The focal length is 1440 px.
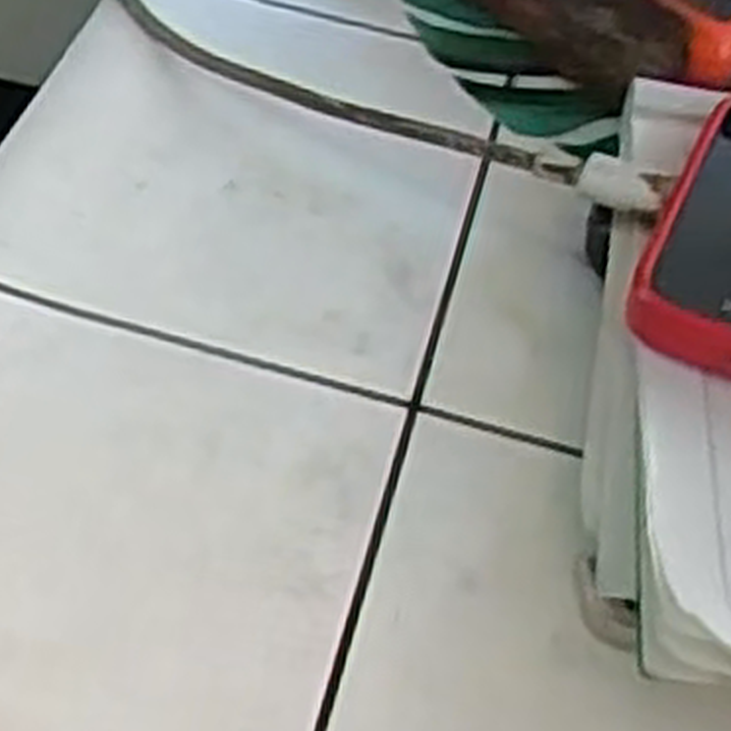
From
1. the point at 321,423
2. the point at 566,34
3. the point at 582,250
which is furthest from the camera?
the point at 566,34

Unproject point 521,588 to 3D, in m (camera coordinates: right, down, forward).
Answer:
(0.027, 0.038, 0.251)

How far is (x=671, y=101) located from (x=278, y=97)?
0.285 ft

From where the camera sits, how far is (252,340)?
0.932 ft

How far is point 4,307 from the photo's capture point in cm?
28.0

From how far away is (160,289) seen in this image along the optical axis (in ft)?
0.94

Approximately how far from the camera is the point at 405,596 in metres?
0.25

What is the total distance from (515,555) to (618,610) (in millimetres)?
19

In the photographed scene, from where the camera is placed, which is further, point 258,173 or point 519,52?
point 519,52

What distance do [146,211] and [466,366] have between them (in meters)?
0.07

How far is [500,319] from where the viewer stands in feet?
0.99

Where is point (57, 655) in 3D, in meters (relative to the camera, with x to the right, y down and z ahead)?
(-0.049, 0.047, 0.230)

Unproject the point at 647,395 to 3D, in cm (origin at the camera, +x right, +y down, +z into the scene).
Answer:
(5.1, 0.5, 26.8)

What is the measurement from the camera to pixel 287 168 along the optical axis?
1.041 feet

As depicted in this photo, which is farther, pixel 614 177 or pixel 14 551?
pixel 614 177

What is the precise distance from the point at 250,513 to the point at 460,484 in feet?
0.13

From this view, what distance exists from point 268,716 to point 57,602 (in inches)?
1.55

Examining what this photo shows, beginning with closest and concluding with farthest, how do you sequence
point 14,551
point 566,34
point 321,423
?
point 14,551
point 321,423
point 566,34

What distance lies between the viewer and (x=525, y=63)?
0.35 m

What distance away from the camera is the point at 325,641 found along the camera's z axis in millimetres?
241

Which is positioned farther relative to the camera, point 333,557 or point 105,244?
point 105,244

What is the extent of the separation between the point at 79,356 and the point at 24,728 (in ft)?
0.26

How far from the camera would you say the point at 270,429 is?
0.888ft
